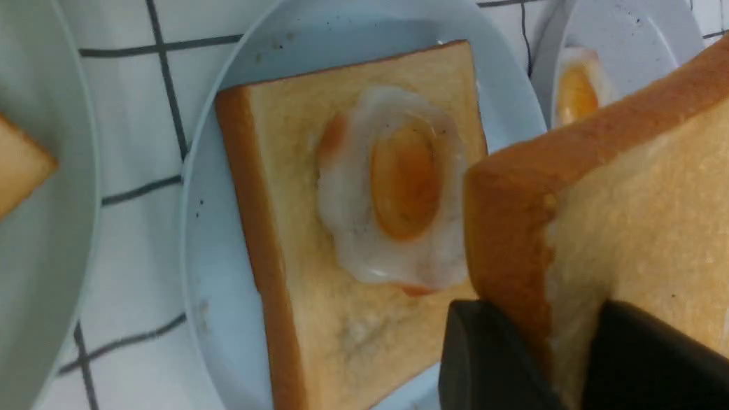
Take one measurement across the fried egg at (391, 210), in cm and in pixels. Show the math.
Real span ≈ 7.1 cm
Opposite edges: (391, 86), (391, 283)
Apparent span = 283 − 86 = 197 px
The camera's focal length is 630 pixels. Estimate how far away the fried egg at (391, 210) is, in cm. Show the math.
Distance = focal length × real span / apparent span = 630 × 7.1 / 197 = 22.7 cm
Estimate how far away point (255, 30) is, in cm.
19.8
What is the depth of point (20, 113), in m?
0.166
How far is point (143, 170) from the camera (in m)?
0.191
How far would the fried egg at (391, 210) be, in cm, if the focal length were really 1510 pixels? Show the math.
Distance = focal length × real span / apparent span = 1510 × 7.1 / 197 = 54.4 cm
